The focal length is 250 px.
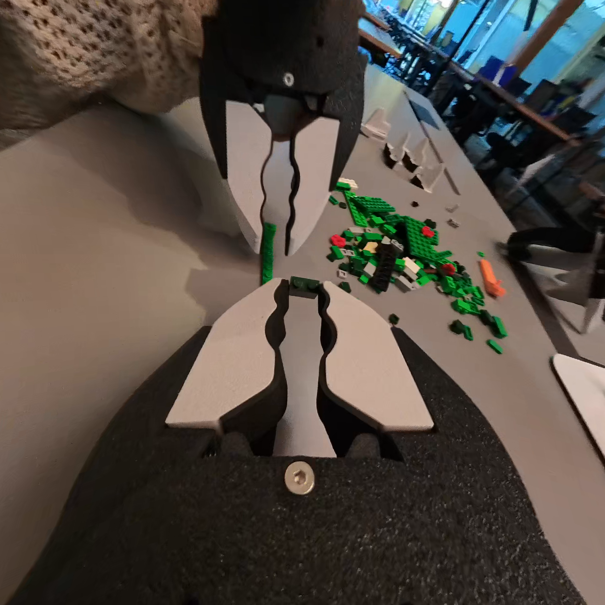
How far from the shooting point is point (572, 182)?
3842 mm

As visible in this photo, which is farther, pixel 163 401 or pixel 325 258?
pixel 325 258

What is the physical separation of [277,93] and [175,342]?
0.16 m

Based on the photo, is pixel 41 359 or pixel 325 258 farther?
pixel 325 258

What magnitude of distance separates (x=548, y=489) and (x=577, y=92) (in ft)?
22.05

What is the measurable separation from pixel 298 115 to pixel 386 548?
21.1 cm

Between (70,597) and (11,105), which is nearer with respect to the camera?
(70,597)

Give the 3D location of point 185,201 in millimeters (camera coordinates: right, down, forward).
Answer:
(-101, -87, 219)

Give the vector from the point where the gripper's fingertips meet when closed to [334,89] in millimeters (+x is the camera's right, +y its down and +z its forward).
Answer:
(18, -111, 0)

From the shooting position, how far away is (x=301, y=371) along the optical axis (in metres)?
0.17

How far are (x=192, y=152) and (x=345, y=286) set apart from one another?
0.685 feet

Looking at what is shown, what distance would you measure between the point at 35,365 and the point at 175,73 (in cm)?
23.1

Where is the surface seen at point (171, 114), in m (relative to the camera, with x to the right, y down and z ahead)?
(-0.147, -0.210, 0.283)

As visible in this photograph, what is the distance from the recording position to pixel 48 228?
0.16 meters

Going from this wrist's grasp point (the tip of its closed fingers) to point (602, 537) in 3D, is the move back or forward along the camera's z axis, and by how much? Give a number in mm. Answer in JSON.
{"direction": "forward", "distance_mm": 45}

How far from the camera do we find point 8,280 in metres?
0.14

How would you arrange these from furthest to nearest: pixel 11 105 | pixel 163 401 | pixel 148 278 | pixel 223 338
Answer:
pixel 11 105
pixel 148 278
pixel 223 338
pixel 163 401

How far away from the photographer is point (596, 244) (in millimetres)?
343

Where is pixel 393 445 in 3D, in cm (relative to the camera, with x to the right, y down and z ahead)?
(2.1, 3.4, 6.0)

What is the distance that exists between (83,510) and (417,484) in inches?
2.50

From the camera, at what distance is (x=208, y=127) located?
147 mm

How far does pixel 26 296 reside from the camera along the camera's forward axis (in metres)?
0.14

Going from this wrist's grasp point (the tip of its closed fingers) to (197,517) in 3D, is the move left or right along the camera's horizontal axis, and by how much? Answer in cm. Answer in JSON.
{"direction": "left", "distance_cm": 1.9}

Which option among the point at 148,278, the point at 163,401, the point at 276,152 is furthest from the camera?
the point at 276,152

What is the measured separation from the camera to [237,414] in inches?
2.54

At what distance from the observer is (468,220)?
44.7 centimetres

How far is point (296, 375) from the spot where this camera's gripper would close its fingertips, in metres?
0.06
